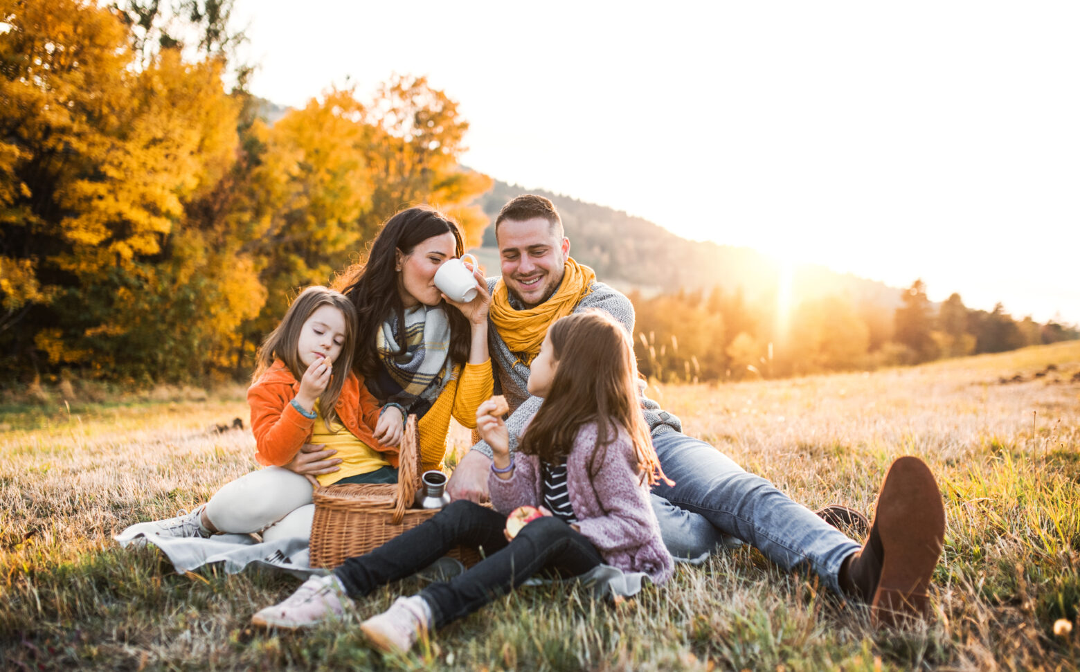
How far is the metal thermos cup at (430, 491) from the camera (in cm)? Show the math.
Edge pixels: (432, 470), (432, 508)
True size ≈ 15.9 cm
Size in the image = 508 - 470 = 38 px
Focal length ≈ 600 px
Depth = focal length * true size / size in the image = 600 * 15.9 / 38 = 251.1 cm
